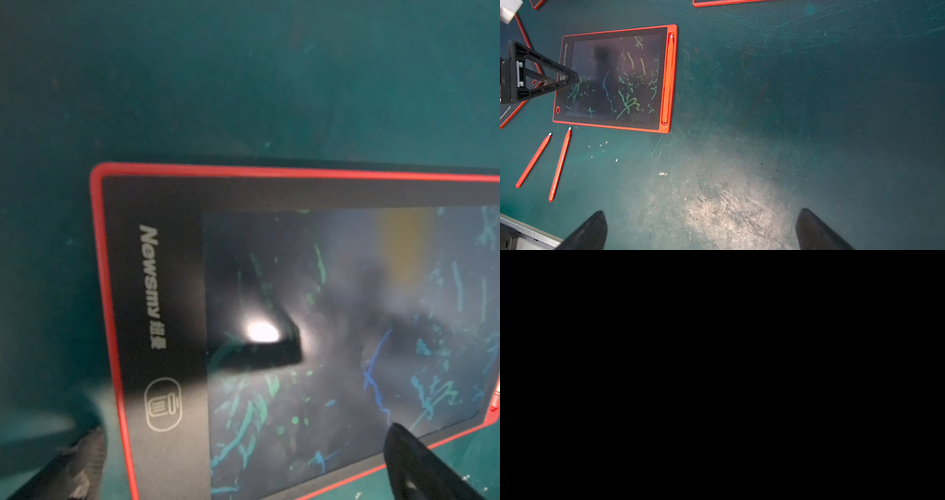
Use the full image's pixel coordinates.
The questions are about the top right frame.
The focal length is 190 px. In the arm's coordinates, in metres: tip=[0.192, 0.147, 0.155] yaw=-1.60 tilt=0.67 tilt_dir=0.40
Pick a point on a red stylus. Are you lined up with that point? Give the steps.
Red stylus: pixel (668, 80)
Where the gripper would land if lowered straight down: (740, 177)
Offset right in the image ≈ -0.097 m
Offset up in the image ≈ 0.121 m
Image right, in the arm's axes = (cos(yaw), sin(yaw)) = (cos(-1.60), sin(-1.60)) = (-0.029, -1.000)
Image up, in the arm's axes = (-sin(yaw), cos(yaw)) = (1.000, -0.029)
Move = offset right * image right + offset up * image up = -0.097 * (-0.029, -1.000) + 0.121 * (1.000, -0.029) = (0.124, 0.093) m
Target = tip + move = (0.192, 0.147) + (0.124, 0.093) = (0.316, 0.240) m
Distance to move = sqrt(0.124^2 + 0.093^2) = 0.155 m
Lined up (within 0.02 m)? 0.155 >= 0.02, so no
